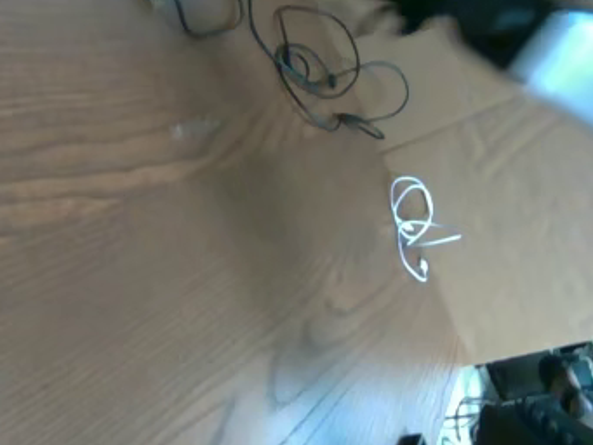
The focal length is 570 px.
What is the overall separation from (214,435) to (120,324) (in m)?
0.117

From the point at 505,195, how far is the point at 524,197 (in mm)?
28

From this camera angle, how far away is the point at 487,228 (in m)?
0.954

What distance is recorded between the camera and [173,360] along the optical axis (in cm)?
41.1

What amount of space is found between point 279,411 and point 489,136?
1.976ft

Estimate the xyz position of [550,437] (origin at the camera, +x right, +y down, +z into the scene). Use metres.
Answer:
(0.034, 0.029, 0.079)

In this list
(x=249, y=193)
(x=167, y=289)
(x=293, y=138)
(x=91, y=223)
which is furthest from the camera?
(x=293, y=138)

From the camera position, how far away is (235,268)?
516 mm

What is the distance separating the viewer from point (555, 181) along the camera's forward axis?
90.0 centimetres

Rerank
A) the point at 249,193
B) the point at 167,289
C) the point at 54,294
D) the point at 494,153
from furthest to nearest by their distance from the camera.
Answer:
the point at 494,153, the point at 249,193, the point at 167,289, the point at 54,294

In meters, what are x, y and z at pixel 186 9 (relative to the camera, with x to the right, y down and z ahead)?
(-0.118, -0.227, 0.597)

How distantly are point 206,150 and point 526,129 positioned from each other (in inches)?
22.24

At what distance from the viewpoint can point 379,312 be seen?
758mm

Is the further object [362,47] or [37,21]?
[362,47]

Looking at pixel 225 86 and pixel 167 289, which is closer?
pixel 167 289

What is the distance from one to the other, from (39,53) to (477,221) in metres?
0.748

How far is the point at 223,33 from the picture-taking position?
2.126 ft

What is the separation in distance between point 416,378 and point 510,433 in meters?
0.730

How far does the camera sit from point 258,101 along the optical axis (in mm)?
667

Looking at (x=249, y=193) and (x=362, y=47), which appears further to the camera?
(x=362, y=47)

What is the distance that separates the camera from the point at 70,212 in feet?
1.225

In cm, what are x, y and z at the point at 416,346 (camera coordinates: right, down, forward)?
(16.8, 17.7, 82.1)

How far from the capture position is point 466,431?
2.804 ft
